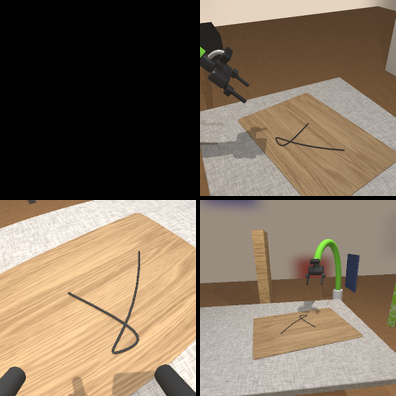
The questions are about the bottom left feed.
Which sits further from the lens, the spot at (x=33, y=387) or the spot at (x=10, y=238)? the spot at (x=10, y=238)
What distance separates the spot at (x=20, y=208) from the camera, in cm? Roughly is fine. about 216cm
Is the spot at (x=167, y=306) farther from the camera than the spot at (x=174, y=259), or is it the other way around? the spot at (x=174, y=259)
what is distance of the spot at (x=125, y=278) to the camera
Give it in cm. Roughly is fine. about 42cm
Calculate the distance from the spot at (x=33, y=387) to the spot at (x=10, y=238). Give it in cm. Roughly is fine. about 42cm
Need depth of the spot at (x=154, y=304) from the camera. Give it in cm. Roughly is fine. about 38cm
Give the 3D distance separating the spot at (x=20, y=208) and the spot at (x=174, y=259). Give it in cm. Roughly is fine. about 225cm
